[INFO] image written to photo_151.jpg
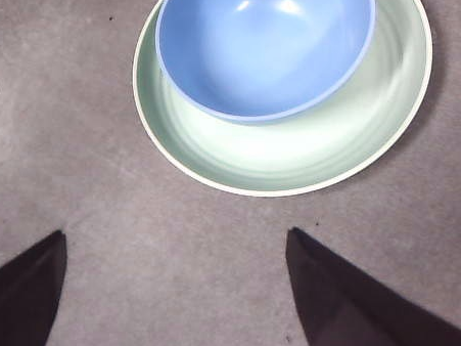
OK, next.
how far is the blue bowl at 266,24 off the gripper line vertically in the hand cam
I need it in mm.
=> 23 millimetres up
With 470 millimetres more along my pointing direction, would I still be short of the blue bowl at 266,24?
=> no
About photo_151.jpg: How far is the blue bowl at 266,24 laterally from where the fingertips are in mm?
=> 69 millimetres right
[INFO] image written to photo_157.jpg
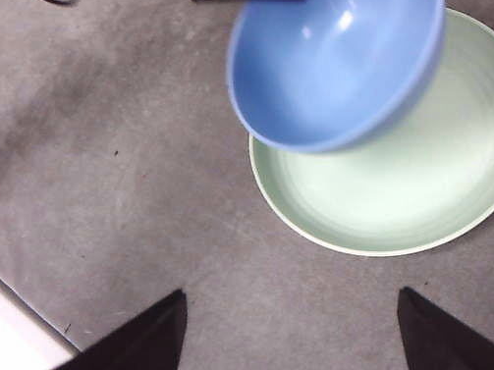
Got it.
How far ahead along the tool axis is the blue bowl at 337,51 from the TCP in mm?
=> 193 millimetres
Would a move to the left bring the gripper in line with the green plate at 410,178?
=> no
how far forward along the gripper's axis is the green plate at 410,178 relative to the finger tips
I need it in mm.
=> 200 millimetres
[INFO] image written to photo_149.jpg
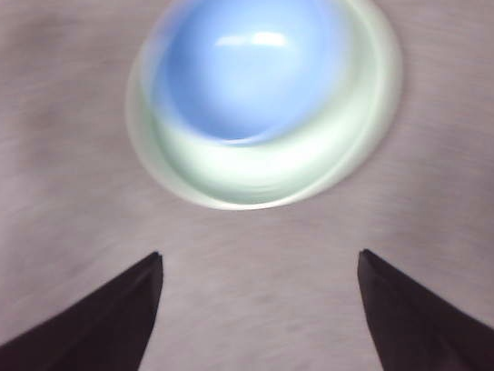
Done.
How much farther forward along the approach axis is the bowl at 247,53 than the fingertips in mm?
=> 249 millimetres
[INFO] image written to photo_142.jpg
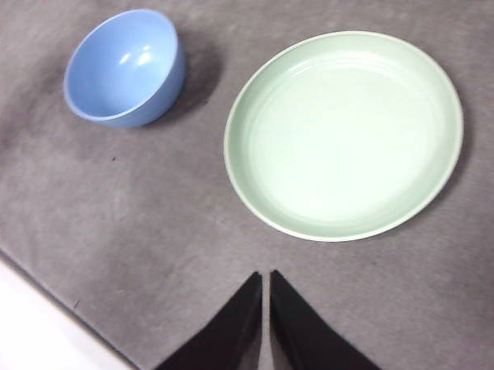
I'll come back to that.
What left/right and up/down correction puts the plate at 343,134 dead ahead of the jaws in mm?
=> 73 millimetres right, 0 millimetres up
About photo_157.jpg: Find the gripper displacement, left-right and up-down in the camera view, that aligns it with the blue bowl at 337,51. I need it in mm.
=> 29 millimetres right, 56 millimetres up
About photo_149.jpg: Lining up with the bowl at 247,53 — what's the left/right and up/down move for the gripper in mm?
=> 10 millimetres left, 36 millimetres up
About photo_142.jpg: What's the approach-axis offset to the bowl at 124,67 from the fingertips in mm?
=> 359 millimetres
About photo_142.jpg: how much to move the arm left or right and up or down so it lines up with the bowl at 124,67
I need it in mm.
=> 166 millimetres left, 54 millimetres up
